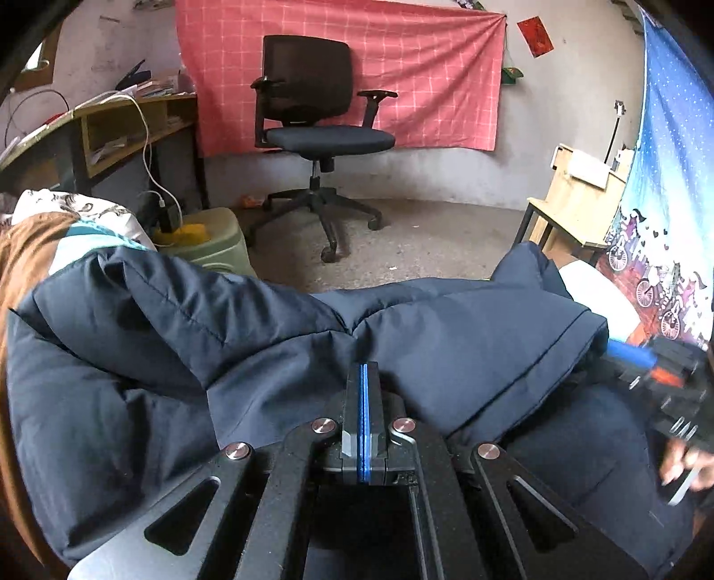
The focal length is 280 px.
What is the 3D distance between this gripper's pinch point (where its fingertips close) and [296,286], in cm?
89.4

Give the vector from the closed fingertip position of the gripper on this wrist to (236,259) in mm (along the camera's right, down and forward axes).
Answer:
(-307, -140, 509)

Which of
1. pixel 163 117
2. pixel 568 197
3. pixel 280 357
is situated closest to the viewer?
pixel 280 357

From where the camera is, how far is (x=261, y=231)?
1.24 metres

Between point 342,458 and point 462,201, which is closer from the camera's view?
point 342,458

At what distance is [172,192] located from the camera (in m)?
1.22

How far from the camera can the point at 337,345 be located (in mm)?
110

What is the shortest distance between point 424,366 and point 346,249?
1133 mm

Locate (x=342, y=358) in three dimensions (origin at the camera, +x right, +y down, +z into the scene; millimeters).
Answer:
(-6, 23, 110)

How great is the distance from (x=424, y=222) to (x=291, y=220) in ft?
2.44

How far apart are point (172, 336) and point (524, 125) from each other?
2.31 m

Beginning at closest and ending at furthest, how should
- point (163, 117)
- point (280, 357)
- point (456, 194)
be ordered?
point (280, 357), point (163, 117), point (456, 194)

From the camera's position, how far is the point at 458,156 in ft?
5.16

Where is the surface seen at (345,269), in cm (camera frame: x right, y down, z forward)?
(-5.1, -12.7, 110.4)

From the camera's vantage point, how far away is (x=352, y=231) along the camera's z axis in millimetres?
1337

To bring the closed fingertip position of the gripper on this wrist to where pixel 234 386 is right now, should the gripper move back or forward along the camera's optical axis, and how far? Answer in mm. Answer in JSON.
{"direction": "back", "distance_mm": 37}

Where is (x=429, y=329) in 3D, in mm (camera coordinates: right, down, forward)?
(31, 12, 116)

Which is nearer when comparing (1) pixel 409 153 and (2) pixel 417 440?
(2) pixel 417 440

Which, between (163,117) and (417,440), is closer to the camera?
(417,440)

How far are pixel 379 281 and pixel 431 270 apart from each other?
27.0cm

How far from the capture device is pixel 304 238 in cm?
123.6

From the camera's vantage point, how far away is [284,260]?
3.600 ft

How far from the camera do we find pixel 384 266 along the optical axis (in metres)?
1.16

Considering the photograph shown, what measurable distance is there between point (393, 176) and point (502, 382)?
1706 mm

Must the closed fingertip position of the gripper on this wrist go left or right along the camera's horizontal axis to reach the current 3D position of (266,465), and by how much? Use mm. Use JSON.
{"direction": "left", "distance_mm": 26}

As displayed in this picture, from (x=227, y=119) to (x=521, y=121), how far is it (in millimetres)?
1947

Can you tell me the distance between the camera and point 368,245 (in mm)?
1260
